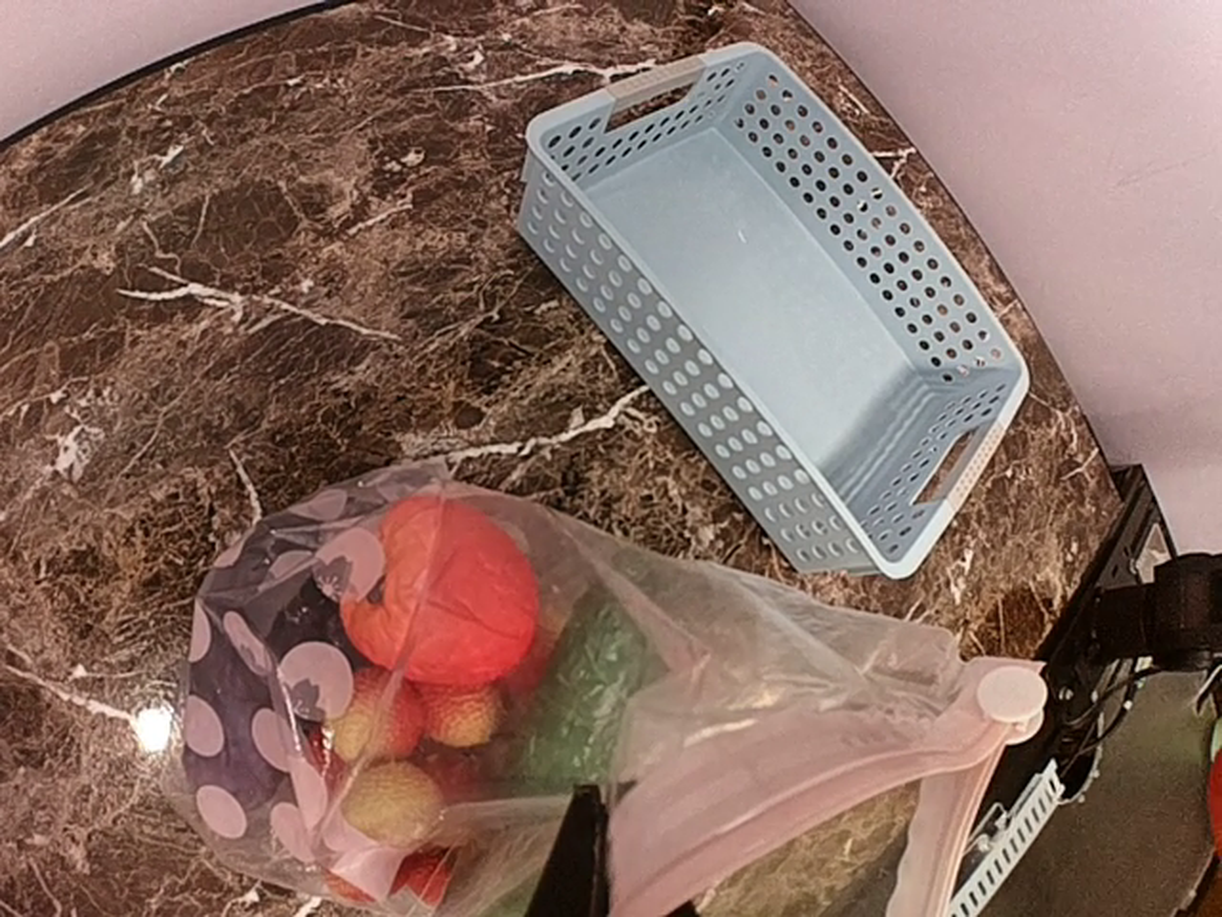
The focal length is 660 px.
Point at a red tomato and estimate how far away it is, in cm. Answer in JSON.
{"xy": [447, 593], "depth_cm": 19.9}
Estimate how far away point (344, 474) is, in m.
0.31
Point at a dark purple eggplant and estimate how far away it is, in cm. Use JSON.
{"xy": [277, 640], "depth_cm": 20.7}
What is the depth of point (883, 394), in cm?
42.5
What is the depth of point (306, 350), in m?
0.32
